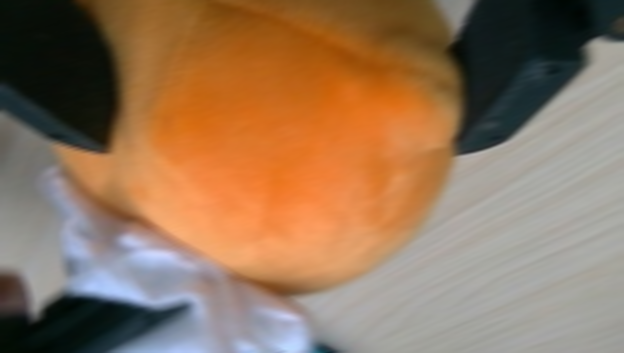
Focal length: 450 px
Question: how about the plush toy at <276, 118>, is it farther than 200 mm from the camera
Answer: Nope

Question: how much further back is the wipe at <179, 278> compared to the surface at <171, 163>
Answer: Approximately 29 mm

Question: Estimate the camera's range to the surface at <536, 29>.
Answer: Approximately 61 mm

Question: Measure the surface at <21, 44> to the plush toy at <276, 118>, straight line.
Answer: Approximately 42 mm

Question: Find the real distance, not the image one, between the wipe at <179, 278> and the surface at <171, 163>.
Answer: Approximately 41 mm

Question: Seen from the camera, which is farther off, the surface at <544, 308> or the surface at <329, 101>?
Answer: The surface at <544, 308>

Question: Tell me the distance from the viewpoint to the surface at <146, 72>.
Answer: Approximately 85 mm

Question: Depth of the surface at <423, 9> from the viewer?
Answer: Approximately 87 mm

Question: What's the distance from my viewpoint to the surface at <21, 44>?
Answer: Approximately 70 mm

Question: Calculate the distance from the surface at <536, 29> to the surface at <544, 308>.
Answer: Approximately 326 mm

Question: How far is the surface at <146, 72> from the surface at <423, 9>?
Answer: Approximately 56 mm

